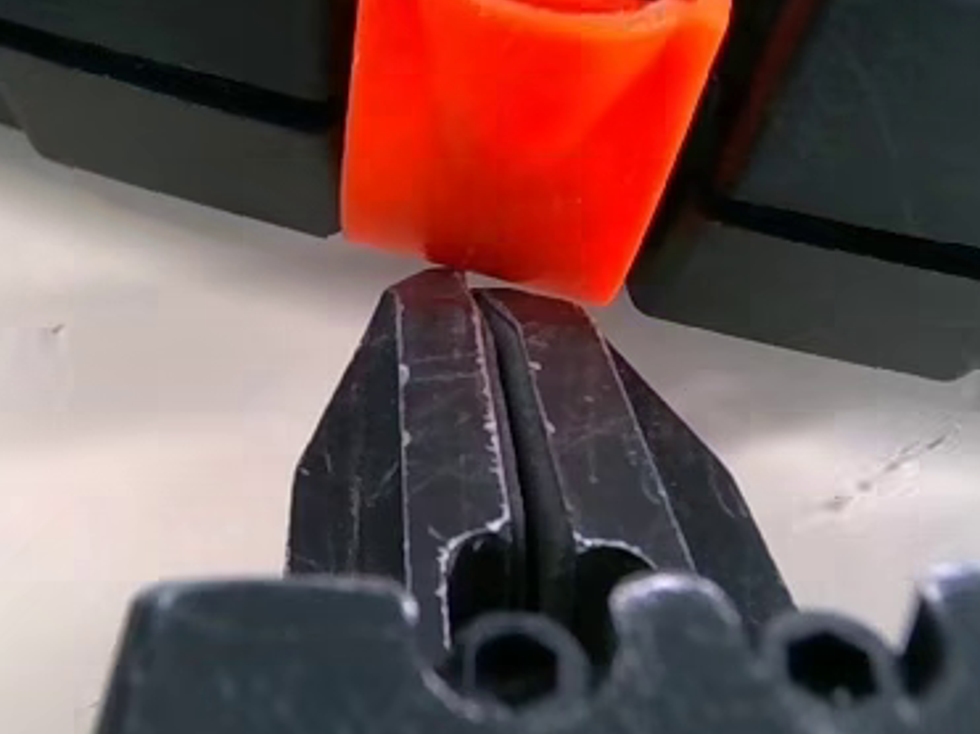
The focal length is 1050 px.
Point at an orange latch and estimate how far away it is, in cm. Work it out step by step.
Location: (529, 117)
Edge pixels: (353, 55), (687, 133)
Apparent size = sqrt((687 - 353)^2 + (133 - 55)^2) = 343 px
Real size: about 2.5 cm
Distance = focal length * real size / apparent size = 1050 * 2.5 / 343 = 7.7 cm
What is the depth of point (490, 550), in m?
0.061
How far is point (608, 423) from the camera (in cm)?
7.0
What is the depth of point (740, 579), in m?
0.060
